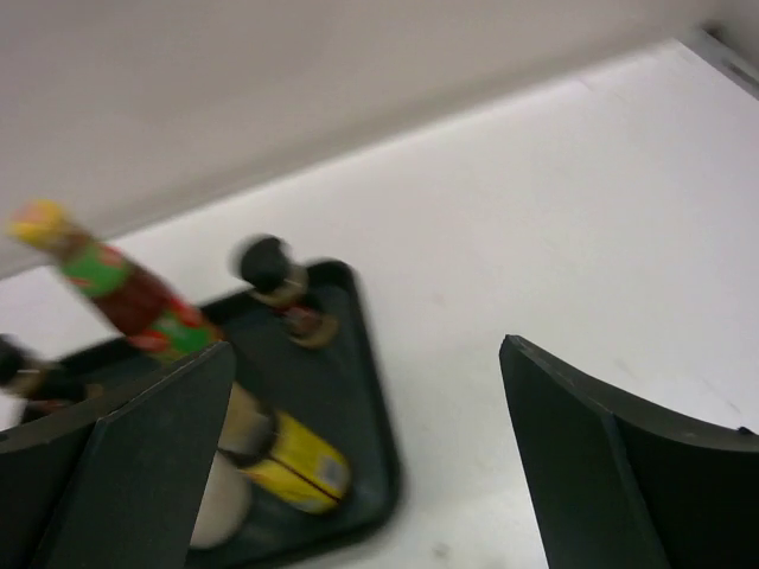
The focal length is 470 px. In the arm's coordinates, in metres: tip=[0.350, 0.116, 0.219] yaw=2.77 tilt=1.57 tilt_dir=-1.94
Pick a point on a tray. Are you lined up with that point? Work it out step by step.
Tray: pixel (330, 390)
Going straight down, the gripper lands at: (473, 510)
Error right in the image ≈ -0.101 m
Error up in the image ≈ 0.098 m
Image right, in the arm's axes = (cos(yaw), sin(yaw)) = (cos(2.77), sin(2.77)) = (-0.932, 0.363)
Image up, in the arm's axes = (-sin(yaw), cos(yaw)) = (-0.363, -0.932)
Move = error right × image right + error up × image up = -0.101 × (-0.932, 0.363) + 0.098 × (-0.363, -0.932) = (0.059, -0.128) m
Goal = tip + move = (0.350, 0.116) + (0.059, -0.128) = (0.409, -0.012) m
Length of the move = √(0.059² + (-0.128)²) = 0.141 m
Lined up (within 0.02 m)? 0.141 ≥ 0.02, so no
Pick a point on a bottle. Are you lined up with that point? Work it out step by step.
Bottle: pixel (278, 281)
Going straight down, the gripper lands at: (473, 510)
Error right in the image ≈ -0.104 m
Error up in the image ≈ 0.139 m
Image right, in the arm's axes = (cos(yaw), sin(yaw)) = (cos(2.77), sin(2.77)) = (-0.932, 0.363)
Image up, in the arm's axes = (-sin(yaw), cos(yaw)) = (-0.363, -0.932)
Move = error right × image right + error up × image up = -0.104 × (-0.932, 0.363) + 0.139 × (-0.363, -0.932) = (0.046, -0.167) m
Goal = tip + move = (0.350, 0.116) + (0.046, -0.167) = (0.396, -0.051) m
Length of the move = √(0.046² + (-0.167)²) = 0.173 m
Lined up (within 0.02 m)? 0.173 ≥ 0.02, so no
